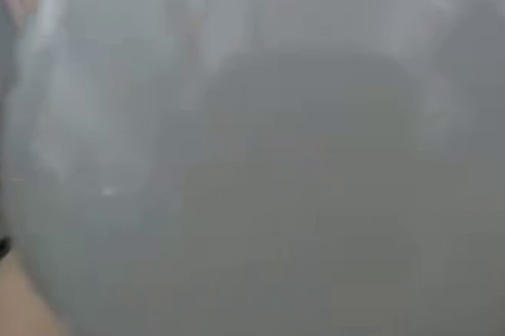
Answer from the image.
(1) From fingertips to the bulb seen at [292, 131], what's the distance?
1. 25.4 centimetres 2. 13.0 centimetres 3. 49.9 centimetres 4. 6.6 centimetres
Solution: 4.
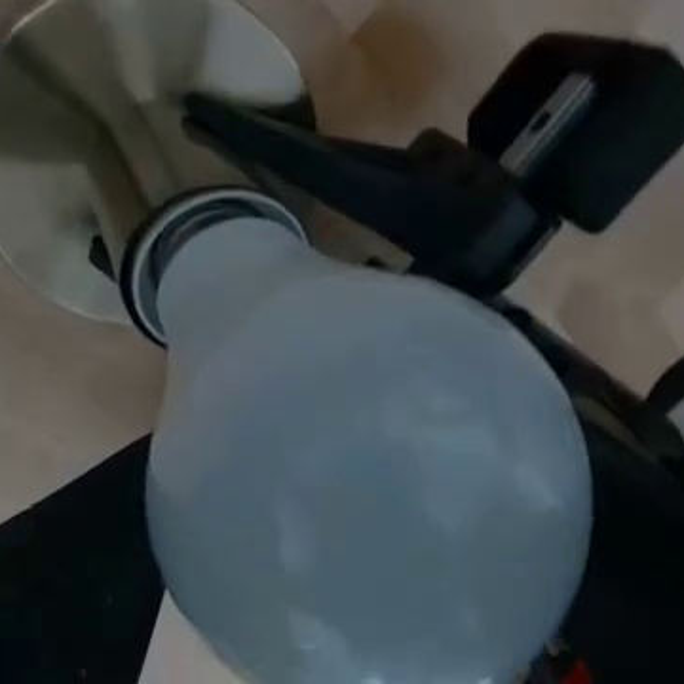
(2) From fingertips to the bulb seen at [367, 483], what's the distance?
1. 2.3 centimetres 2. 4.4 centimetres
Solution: 2.
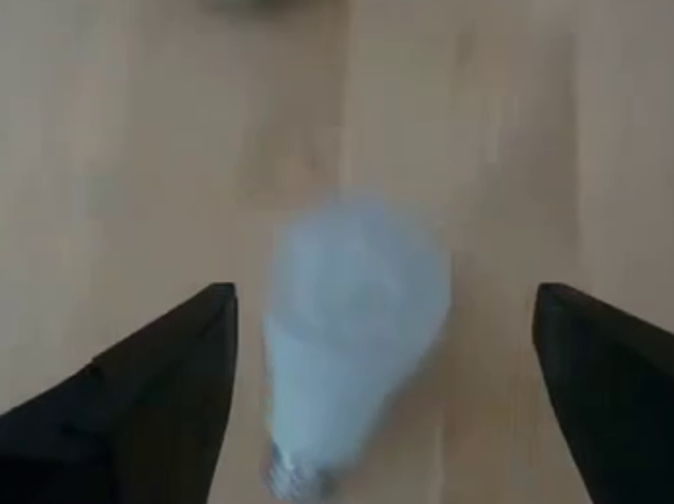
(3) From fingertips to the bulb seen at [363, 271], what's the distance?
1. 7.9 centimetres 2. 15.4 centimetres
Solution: 1.
